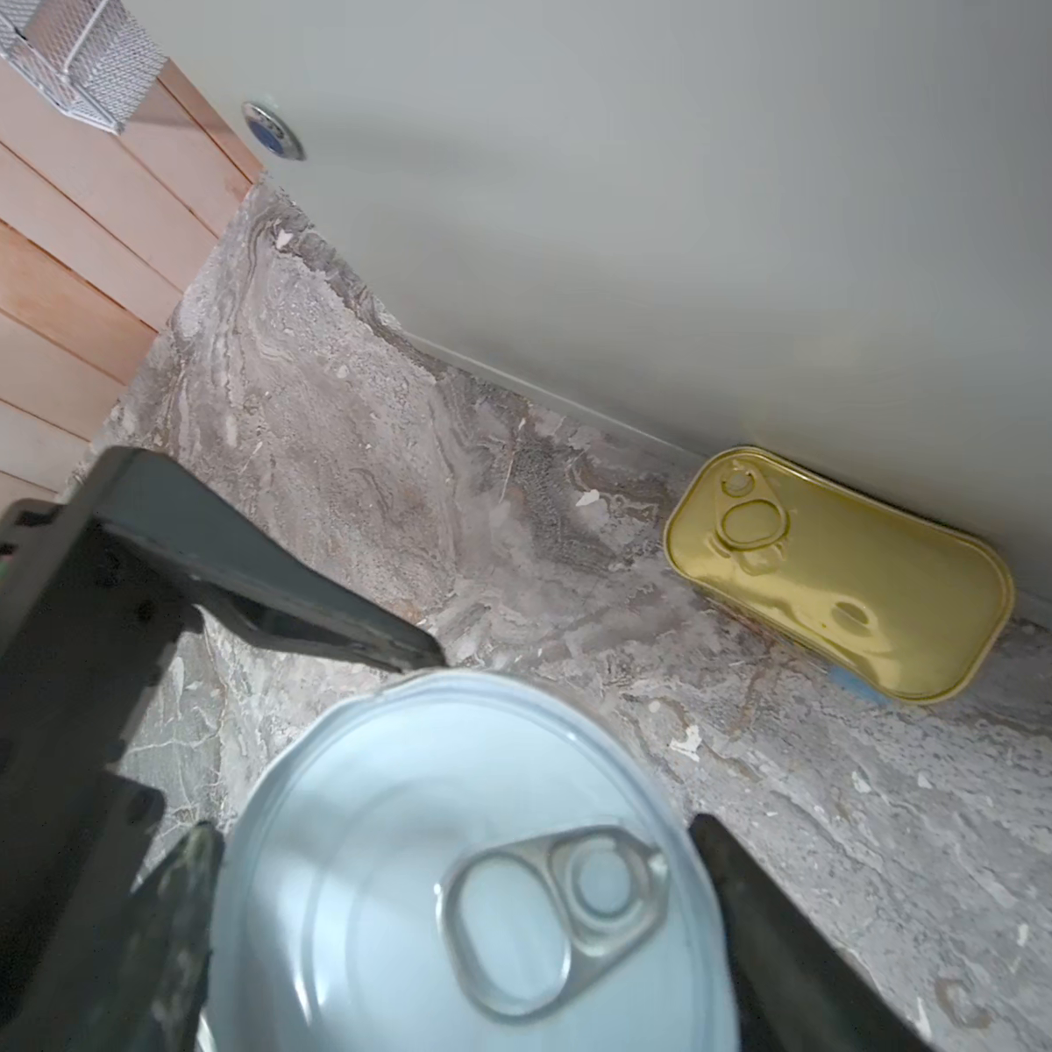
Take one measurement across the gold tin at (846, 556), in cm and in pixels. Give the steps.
True size ≈ 5.4 cm
Endpoints: (798, 644), (877, 500)
Size in pixels = √((877 - 798)² + (644 - 500)²) = 164 px
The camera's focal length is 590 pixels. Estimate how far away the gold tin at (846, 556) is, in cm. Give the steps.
Depth = focal length × true size / size in pixels = 590 × 5.4 / 164 = 19.4 cm
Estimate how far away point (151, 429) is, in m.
0.539
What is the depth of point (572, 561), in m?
0.302
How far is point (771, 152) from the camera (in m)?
0.112
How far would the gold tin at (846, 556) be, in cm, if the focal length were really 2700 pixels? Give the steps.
Depth = focal length × true size / size in pixels = 2700 × 5.4 / 164 = 88.9 cm
